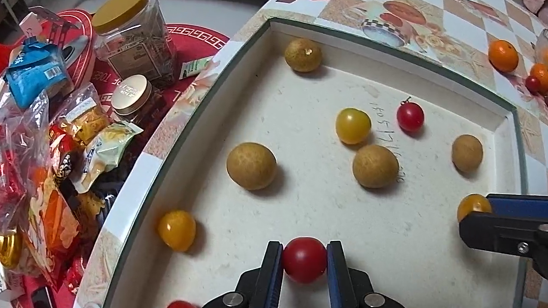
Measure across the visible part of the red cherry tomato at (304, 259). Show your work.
Actual span ≈ 2.2 cm
Edges: (304, 236), (304, 284)
Span in pixels = 284 - 236 = 48 px
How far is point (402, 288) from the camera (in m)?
0.134
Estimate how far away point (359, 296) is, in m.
0.085
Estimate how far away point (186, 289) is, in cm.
12.8
